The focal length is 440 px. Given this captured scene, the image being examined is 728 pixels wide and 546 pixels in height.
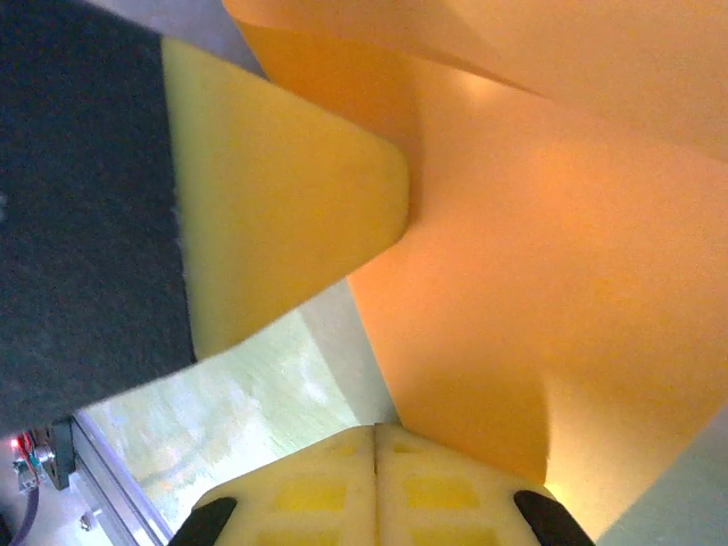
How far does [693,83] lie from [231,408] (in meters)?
0.13

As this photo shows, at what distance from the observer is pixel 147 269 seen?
0.05 metres

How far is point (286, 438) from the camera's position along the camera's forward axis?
0.12 metres

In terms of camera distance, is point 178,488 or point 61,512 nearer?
point 178,488

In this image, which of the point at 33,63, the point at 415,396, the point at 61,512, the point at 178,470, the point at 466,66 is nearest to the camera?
the point at 33,63

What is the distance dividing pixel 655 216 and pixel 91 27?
6.6cm

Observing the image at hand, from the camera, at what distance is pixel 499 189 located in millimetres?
67

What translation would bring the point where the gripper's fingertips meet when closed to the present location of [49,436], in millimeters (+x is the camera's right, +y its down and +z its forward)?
(-197, 64, 177)

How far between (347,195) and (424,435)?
52mm

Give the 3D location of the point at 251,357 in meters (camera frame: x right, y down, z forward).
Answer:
(-0.031, 0.023, 0.120)

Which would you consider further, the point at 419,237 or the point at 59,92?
the point at 419,237

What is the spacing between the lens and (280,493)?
0.07 metres

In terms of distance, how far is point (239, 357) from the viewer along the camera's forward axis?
0.12 meters

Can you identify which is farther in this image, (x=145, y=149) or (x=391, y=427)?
(x=391, y=427)

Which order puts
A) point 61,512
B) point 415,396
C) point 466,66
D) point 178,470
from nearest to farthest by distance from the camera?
point 466,66
point 415,396
point 178,470
point 61,512

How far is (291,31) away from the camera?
8.4 centimetres

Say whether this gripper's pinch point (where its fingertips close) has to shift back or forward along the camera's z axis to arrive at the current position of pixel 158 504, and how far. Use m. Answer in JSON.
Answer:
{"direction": "forward", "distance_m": 0.104}

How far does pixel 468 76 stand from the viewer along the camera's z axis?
2.58 inches

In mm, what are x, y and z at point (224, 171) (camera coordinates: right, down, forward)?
(-16, -11, 48)

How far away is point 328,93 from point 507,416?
0.07m

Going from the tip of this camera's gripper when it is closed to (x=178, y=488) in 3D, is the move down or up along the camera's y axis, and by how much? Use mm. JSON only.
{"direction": "down", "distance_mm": 50}

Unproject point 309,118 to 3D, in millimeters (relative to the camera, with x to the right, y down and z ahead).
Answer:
(-7, -19, 54)

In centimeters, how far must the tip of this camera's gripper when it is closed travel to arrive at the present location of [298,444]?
3.1

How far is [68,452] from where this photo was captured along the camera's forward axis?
27.5cm

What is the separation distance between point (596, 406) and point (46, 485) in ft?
1.33

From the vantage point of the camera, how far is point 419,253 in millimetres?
78

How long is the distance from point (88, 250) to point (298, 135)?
0.03m
